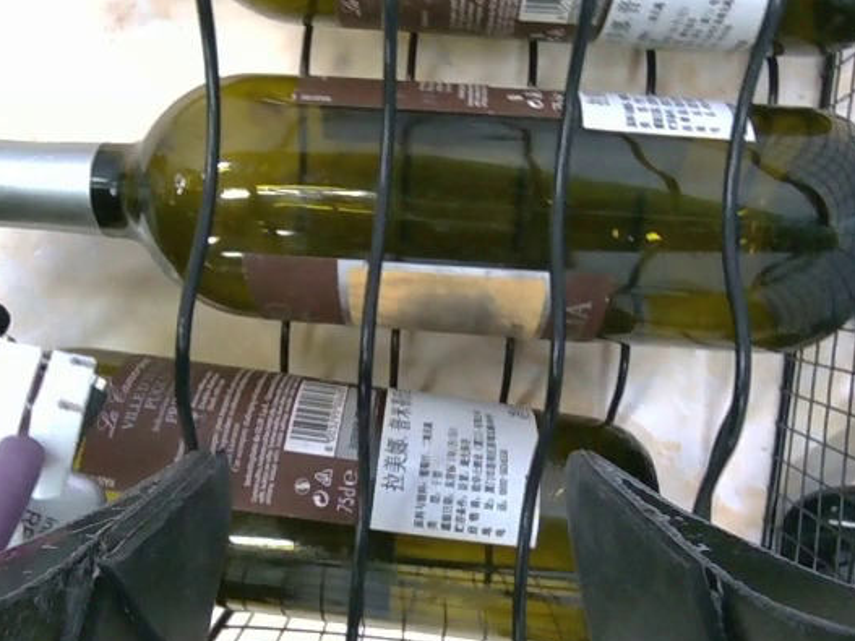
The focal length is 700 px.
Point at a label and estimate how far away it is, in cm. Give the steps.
Pixel: (455, 453)
Endpoints: (379, 458), (527, 480)
Size in pixels = √((527 − 379)² + (480 − 458)²) = 150 px
Actual size ≈ 4.1 cm
Distance from the camera = focal length × actual size ÷ size in pixels = 700 × 4.1 ÷ 150 = 19.1 cm
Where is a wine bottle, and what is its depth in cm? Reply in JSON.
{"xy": [464, 278], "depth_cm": 19.1}
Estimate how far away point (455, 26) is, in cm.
21.1
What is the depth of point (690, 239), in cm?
19.1
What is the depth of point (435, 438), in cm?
19.7
